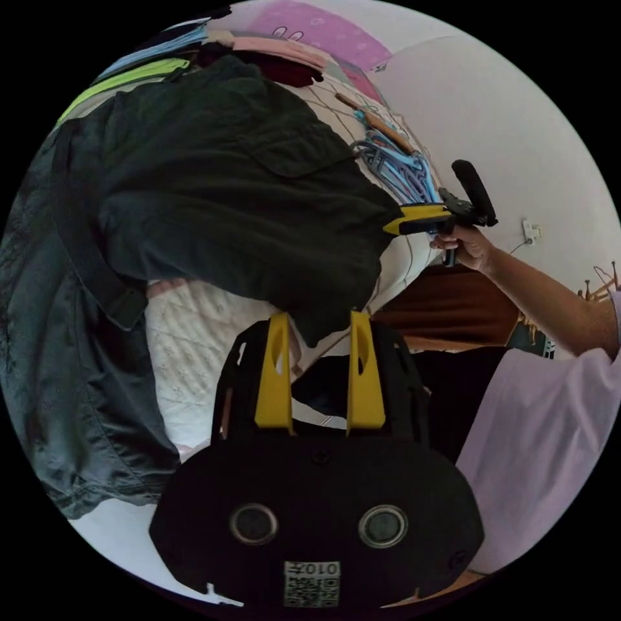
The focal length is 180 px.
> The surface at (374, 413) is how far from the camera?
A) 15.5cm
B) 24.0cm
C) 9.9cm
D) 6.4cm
D
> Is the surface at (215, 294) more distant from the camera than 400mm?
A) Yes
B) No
B
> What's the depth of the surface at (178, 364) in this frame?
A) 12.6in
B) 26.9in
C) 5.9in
C
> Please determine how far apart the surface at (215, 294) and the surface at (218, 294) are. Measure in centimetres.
0.4cm
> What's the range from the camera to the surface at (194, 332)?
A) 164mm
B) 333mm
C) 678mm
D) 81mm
A
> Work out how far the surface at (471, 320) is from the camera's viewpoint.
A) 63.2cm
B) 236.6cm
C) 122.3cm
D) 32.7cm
A
